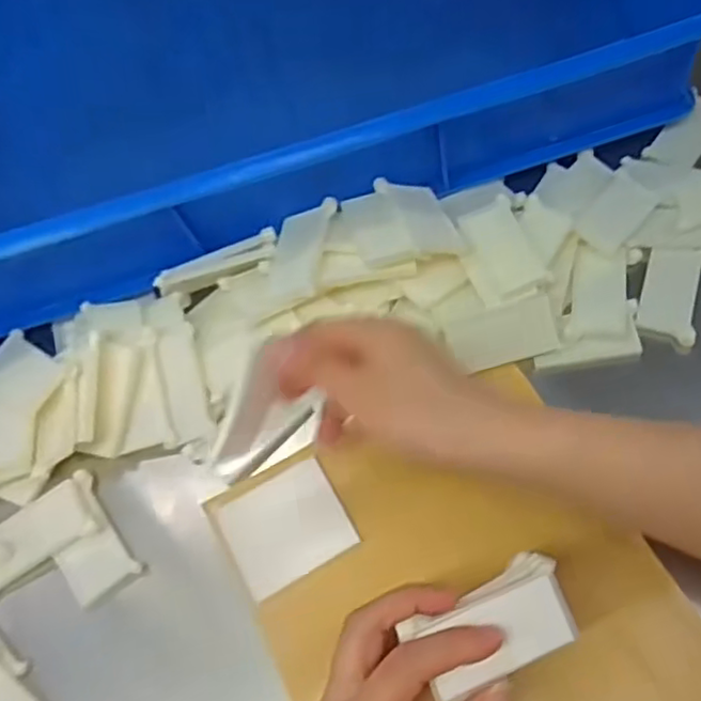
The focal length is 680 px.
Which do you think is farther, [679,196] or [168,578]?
[168,578]

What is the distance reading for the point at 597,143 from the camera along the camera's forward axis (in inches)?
19.61

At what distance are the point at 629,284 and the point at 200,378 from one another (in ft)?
0.95

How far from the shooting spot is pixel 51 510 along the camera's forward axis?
0.44m

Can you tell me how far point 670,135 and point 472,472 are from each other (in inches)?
12.50

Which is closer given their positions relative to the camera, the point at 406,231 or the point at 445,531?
the point at 445,531

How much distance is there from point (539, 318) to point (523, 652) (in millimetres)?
206

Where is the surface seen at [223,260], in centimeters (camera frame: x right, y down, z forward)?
(-7.8, -5.8, 47.9)

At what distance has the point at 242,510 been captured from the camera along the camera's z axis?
41.5 centimetres

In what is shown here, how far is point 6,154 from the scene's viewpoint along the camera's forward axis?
1.928ft

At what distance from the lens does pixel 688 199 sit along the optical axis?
0.46 m

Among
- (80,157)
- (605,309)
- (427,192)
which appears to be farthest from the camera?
(80,157)

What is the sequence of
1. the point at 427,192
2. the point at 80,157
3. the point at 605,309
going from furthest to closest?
the point at 80,157 > the point at 427,192 > the point at 605,309

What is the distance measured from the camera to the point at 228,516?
1.364 feet

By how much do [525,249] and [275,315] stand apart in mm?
168

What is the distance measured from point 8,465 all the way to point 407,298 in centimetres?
26.3

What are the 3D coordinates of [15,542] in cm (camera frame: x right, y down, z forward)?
(-19.1, 11.5, 43.8)

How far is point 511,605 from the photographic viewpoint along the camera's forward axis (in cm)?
30.0

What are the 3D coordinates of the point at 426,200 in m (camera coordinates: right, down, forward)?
(0.056, -0.102, 0.474)

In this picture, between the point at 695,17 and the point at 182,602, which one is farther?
the point at 182,602

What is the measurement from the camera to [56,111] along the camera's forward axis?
616 mm

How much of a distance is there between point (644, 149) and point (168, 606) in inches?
19.35

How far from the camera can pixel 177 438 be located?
449mm
